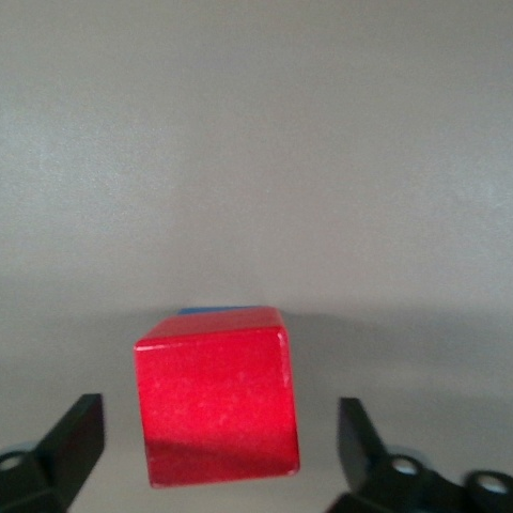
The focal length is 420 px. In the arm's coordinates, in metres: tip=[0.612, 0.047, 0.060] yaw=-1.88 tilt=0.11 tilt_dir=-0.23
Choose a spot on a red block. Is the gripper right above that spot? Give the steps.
Red block: at (216, 395)
Going straight down, the gripper lands at: (225, 408)
Gap right in the image ~ -0.001 m
Gap up in the image ~ 0.016 m
Image right, in the arm's axes = (cos(yaw), sin(yaw)) = (cos(-1.88), sin(-1.88)) = (-0.304, -0.953)
Image up, in the arm's axes = (-sin(yaw), cos(yaw)) = (0.953, -0.304)
Move = gap right * image right + gap up * image up = -0.001 * (-0.304, -0.953) + 0.016 * (0.953, -0.304) = (0.016, -0.004) m
New position = tip + move = (0.612, 0.047) + (0.016, -0.004) = (0.628, 0.043) m
Distance to move = sqrt(0.016**2 + (-0.004)**2) = 0.016 m
Lined up (within 0.02 m)? 0.016 < 0.02, so yes
